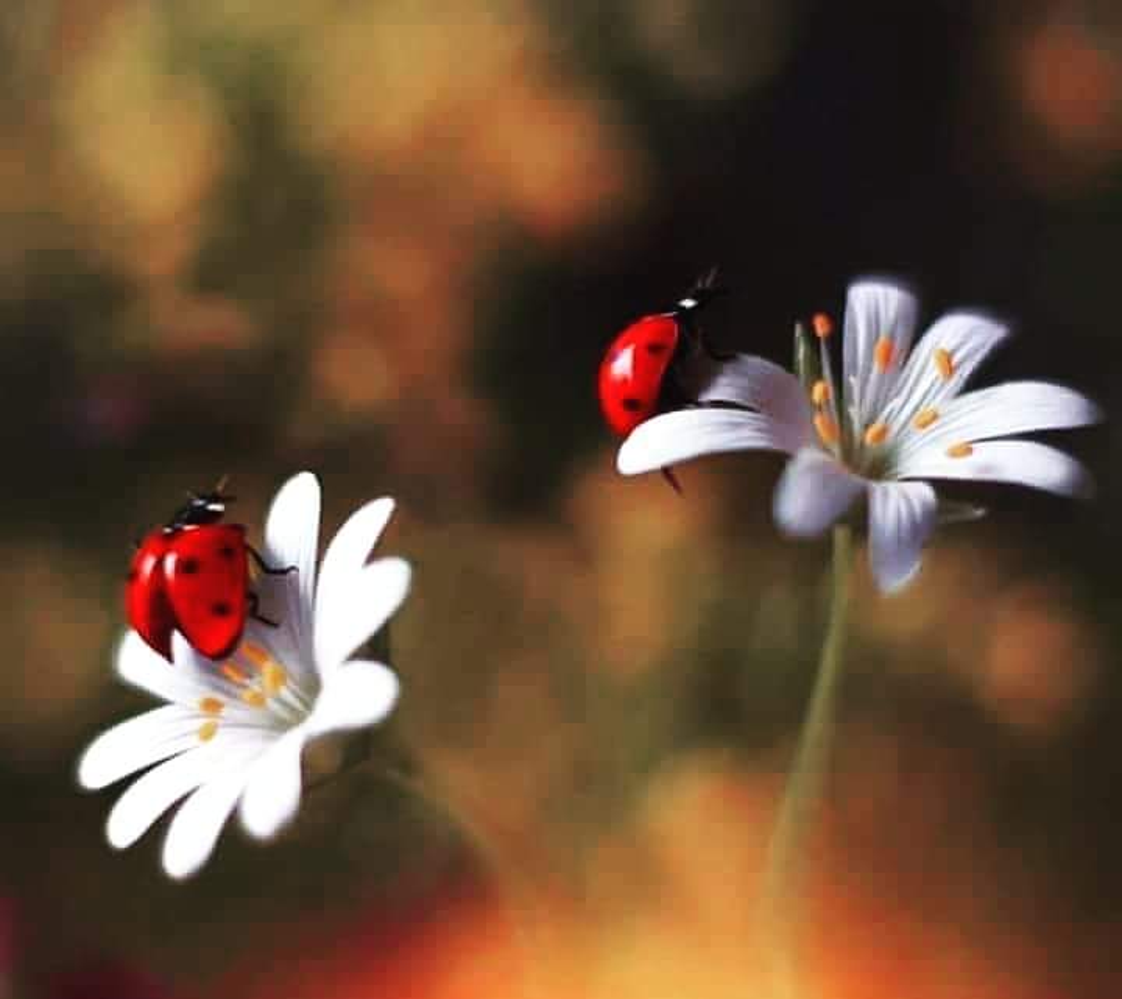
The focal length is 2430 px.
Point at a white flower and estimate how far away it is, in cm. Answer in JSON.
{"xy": [875, 427], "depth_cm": 10.3}
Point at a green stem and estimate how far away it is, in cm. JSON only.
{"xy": [804, 792], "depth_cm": 10.3}
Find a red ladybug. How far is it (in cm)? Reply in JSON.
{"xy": [194, 580], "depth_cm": 10.6}
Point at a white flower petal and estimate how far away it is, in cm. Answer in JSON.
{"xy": [1004, 415], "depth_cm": 10.3}
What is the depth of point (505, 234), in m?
0.116
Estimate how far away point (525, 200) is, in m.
0.116
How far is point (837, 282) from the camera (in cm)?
11.0
